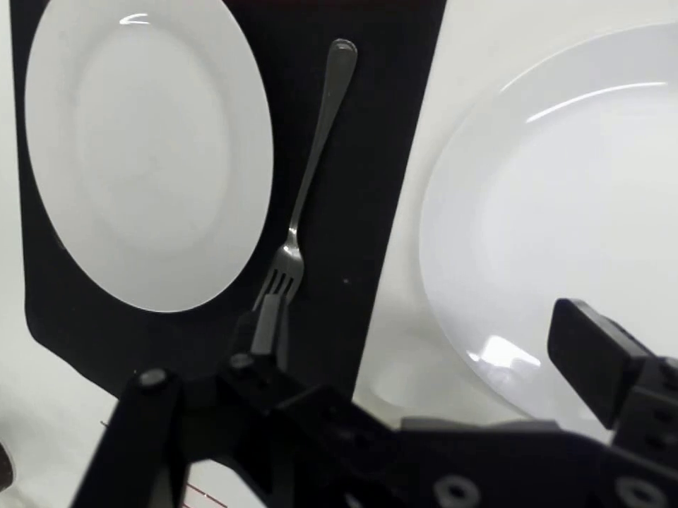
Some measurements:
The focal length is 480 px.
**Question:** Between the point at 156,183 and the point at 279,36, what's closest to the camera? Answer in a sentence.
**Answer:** The point at 279,36 is nearer the lens.

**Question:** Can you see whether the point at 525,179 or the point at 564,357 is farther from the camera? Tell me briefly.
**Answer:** The point at 525,179.

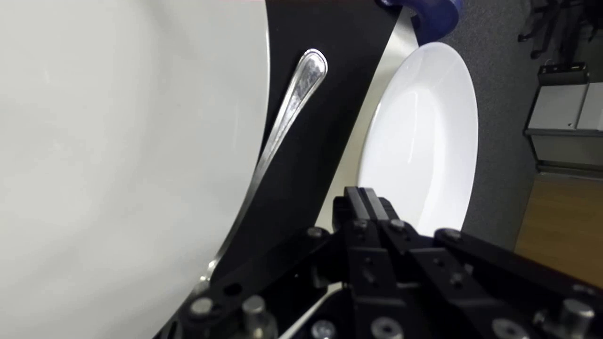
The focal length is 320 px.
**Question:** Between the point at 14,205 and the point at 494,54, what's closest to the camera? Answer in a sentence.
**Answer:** The point at 14,205 is nearer the lens.

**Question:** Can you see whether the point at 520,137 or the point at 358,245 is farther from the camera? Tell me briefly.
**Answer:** The point at 520,137.

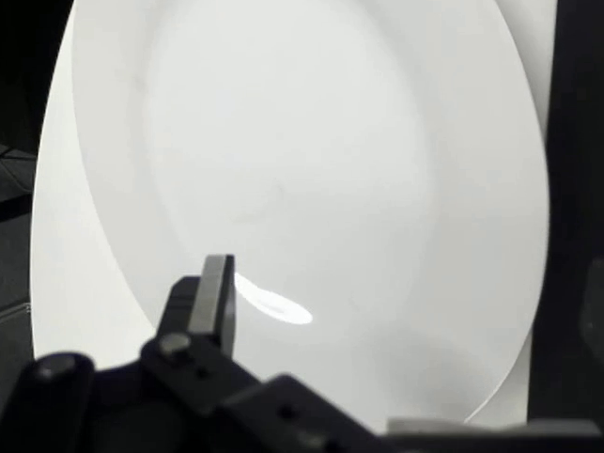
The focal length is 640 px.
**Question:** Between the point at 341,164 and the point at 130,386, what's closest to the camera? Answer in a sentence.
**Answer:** The point at 130,386 is nearer the lens.

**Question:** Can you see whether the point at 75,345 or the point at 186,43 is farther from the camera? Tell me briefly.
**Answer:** The point at 75,345.

